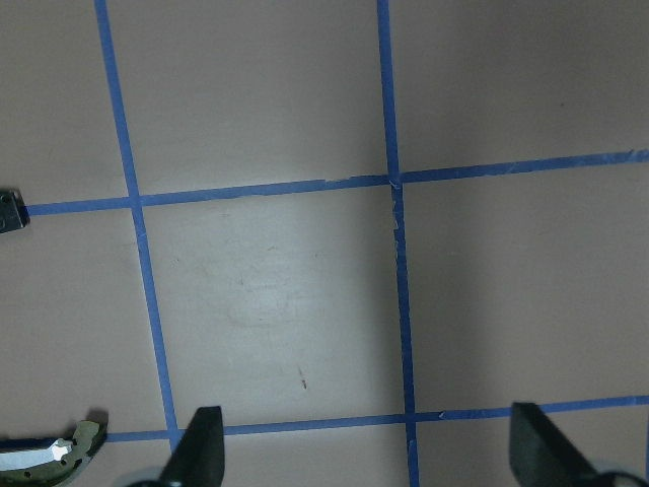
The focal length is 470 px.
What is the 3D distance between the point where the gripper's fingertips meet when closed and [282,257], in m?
0.288

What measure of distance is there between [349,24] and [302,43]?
42 millimetres

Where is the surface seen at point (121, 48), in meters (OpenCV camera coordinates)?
(-0.180, -0.168, 0.404)

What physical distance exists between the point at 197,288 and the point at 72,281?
0.392ft

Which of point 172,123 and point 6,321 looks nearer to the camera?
point 172,123

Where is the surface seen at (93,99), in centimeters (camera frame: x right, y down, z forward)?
(-20.8, -12.6, 41.3)

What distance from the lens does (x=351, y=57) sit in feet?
1.324

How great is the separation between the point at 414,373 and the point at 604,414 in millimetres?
197

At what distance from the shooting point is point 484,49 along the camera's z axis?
401 millimetres

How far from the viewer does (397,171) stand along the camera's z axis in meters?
0.422

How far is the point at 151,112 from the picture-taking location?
1.361 feet

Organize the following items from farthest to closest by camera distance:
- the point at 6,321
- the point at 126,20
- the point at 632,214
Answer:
1. the point at 6,321
2. the point at 632,214
3. the point at 126,20

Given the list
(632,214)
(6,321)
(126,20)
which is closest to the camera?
(126,20)

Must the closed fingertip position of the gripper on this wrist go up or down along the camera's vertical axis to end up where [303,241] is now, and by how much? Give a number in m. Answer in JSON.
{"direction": "up", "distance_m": 0.059}

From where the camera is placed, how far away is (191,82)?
16.12 inches

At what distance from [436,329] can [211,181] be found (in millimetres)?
253

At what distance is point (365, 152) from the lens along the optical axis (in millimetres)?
419

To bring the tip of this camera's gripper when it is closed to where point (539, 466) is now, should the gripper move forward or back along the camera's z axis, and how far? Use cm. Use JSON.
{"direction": "back", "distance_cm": 3.6}

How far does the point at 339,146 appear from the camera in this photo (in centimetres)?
41.9

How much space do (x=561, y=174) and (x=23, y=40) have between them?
48.7cm

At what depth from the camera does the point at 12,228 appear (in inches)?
16.60

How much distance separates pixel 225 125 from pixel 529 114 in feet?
0.879

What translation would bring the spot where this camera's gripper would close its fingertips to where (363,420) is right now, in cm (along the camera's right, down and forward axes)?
(2.3, 12.0, 31.0)

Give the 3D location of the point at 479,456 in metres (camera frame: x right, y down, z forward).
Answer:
(0.153, 0.217, 0.477)

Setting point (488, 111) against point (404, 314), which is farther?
point (404, 314)

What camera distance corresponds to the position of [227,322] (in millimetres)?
453
